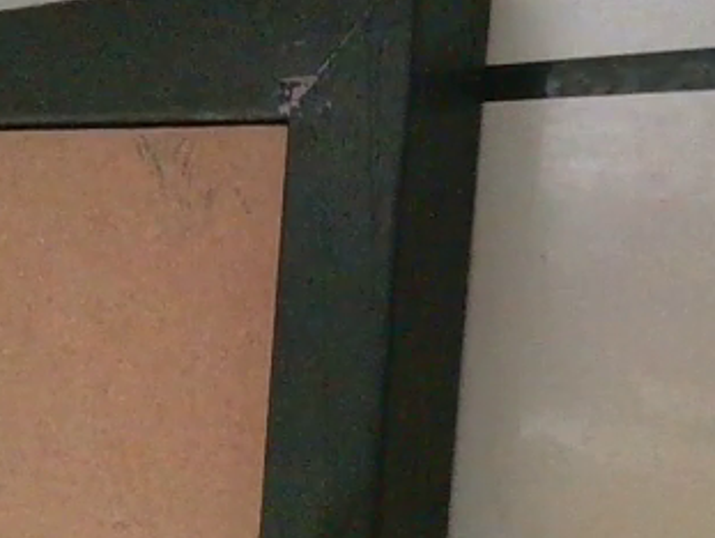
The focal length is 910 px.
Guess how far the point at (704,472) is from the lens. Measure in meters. 0.08
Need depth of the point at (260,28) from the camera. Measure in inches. 4
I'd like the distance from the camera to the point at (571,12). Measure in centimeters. 9
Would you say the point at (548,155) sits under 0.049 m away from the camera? no
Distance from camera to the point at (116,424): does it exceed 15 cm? no
